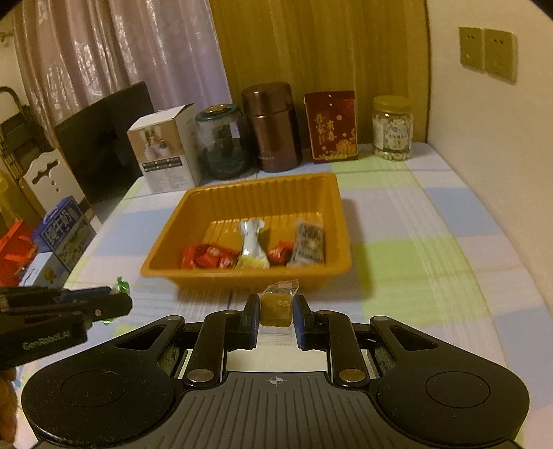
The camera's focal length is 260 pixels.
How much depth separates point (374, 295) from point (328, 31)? Point (328, 31) sits 12.6 centimetres further back.
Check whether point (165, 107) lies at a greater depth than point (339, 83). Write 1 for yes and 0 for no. 1
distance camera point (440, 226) 37.0 centimetres.
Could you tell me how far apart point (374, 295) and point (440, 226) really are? About 18.8 centimetres apart.
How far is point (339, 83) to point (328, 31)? ~13.3 centimetres
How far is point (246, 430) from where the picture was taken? The depth is 4.0 centimetres.
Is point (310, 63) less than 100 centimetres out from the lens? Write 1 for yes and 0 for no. 1
